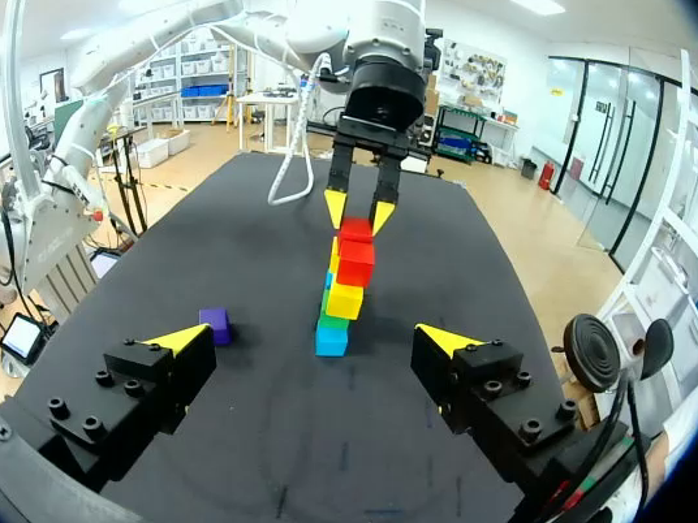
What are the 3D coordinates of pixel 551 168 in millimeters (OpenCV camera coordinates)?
(3350, -1373, 3399)

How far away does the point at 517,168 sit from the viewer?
4.074 m

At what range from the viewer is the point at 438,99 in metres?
3.272

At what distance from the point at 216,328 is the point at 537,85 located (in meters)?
5.547

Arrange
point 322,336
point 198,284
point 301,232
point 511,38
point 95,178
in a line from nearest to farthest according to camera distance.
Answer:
point 322,336 < point 198,284 < point 301,232 < point 95,178 < point 511,38

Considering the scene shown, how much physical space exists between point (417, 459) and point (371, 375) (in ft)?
0.356

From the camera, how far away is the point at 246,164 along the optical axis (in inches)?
26.12

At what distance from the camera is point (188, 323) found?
285mm

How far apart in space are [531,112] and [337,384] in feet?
17.867

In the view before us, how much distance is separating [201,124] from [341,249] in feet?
15.745

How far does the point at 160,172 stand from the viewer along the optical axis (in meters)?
2.222

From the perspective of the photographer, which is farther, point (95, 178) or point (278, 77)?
point (278, 77)

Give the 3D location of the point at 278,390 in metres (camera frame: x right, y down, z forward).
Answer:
(-0.068, 0.132, 0.250)

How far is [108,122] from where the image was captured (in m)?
0.455

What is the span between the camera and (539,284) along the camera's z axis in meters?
1.683

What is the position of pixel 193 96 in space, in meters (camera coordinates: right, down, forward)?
(-2.544, -2.692, 3.414)

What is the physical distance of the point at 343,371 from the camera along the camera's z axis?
28.0 cm

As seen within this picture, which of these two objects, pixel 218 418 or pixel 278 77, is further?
pixel 278 77

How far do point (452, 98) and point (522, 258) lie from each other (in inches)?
123.05

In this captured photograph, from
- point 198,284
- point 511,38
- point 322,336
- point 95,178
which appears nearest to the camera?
point 322,336

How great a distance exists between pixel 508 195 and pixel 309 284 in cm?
336.6

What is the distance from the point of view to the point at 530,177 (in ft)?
12.452

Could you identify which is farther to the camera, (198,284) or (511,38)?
(511,38)
